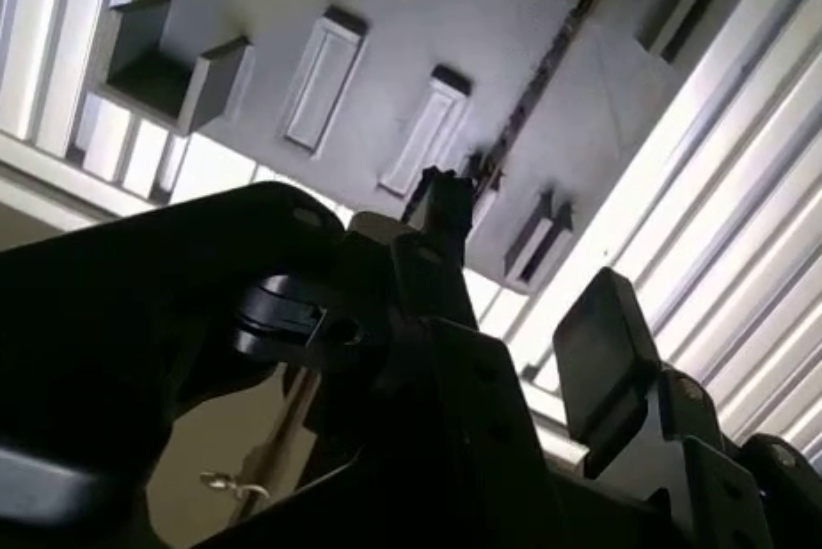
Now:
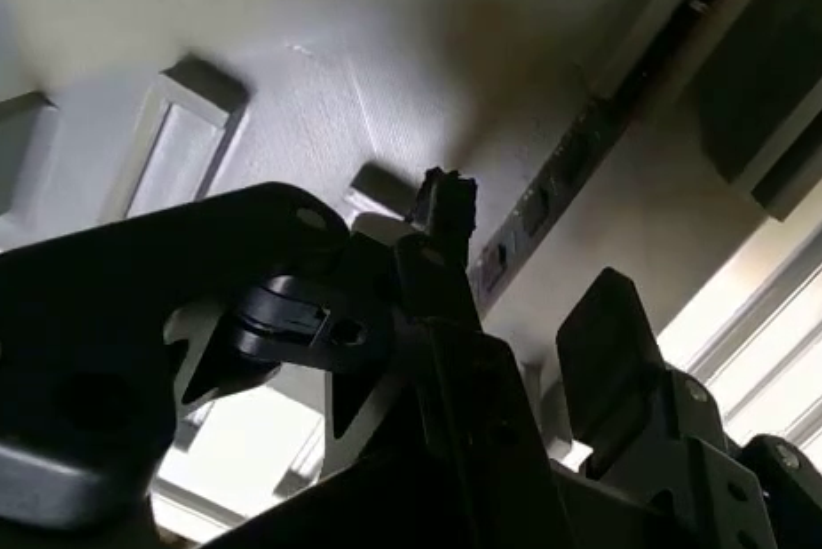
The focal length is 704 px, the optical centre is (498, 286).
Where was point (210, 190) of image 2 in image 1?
[344, 87]
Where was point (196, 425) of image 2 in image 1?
hidden
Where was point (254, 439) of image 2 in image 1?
hidden
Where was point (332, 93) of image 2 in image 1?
[417, 20]
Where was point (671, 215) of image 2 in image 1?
[623, 82]
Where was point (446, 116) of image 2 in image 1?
[484, 29]
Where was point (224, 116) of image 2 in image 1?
[357, 36]
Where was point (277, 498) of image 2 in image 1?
hidden
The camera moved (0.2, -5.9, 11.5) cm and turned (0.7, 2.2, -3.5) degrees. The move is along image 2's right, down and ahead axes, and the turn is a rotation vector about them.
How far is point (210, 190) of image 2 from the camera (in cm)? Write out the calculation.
Match in image 1: (344, 87)
Lens distortion: small
Corrected for the turn = (344, 87) rotated by (-0.7, -2.2, 3.5) degrees = (328, 85)
Shift in x = 328 - 210 = 118 px
Pixels from centre = 328 - 498 = -170 px
Depth = (focal length × move right - pixels from centre × move ahead) / shift = (704 × 0.2 - (-170) × 11.5) / 118 = (140.8 - (-1955)) / 118 = 2095.8 / 118 = 17.8 cm
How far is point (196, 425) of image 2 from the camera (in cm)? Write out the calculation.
Match in image 1: hidden, so can't triangulate
Estimated depth ≈ 21.8 cm
